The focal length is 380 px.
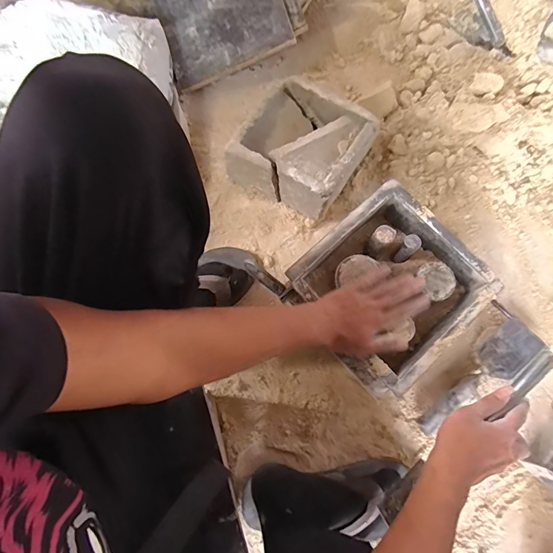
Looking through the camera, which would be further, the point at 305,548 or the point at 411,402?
the point at 411,402

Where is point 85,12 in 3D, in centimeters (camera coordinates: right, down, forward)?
(-35.1, -48.5, 69.4)

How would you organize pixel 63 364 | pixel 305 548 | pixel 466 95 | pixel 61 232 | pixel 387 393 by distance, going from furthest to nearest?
pixel 466 95 → pixel 387 393 → pixel 305 548 → pixel 61 232 → pixel 63 364

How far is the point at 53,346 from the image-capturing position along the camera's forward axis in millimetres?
220

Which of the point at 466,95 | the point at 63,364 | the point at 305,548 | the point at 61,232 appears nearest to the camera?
the point at 63,364

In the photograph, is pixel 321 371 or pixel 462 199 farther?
pixel 462 199

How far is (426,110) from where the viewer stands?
728 mm

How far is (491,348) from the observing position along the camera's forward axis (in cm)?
63.3

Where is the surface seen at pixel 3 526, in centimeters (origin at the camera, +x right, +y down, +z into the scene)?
(-15.3, 14.0, 21.1)

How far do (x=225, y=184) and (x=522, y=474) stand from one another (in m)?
0.716

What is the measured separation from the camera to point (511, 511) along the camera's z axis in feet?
1.961

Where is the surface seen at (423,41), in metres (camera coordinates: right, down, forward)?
(0.312, -0.496, 0.798)

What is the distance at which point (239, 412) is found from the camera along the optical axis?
63.2 cm

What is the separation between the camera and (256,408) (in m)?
0.637

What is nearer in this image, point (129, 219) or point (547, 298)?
point (129, 219)

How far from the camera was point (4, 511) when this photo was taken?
0.214m

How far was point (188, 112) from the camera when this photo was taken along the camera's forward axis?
791 mm

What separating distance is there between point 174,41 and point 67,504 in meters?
0.819

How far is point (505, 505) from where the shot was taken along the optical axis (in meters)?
0.600

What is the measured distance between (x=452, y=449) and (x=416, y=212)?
1.118 feet

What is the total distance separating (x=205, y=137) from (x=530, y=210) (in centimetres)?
65.6

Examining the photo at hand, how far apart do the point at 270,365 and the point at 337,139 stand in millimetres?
415

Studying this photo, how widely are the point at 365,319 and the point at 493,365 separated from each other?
0.906 feet
